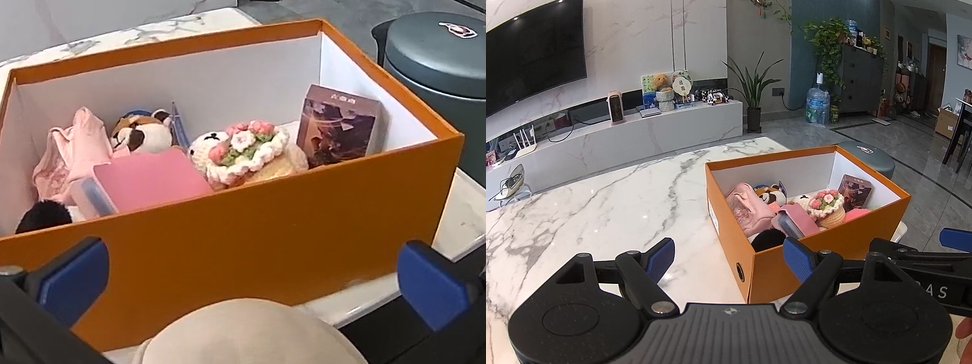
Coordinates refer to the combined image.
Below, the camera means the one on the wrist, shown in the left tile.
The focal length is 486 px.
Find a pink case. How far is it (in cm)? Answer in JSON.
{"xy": [152, 183], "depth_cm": 30.9}
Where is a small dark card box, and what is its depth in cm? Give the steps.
Pixel: (339, 125)
Endpoints: (300, 123), (377, 140)
Apparent size = √((377 − 300)² + (140 − 123)²) = 79 px
True size ≈ 6.1 cm
Distance = focal length × true size ÷ apparent size = 486 × 6.1 ÷ 79 = 37.5 cm
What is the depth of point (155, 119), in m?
0.389
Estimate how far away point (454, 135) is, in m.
0.277
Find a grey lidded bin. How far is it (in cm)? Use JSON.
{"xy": [458, 76], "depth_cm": 61.4}
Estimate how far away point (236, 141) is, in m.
0.327
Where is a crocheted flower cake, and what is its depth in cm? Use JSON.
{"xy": [249, 147], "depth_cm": 32.7}
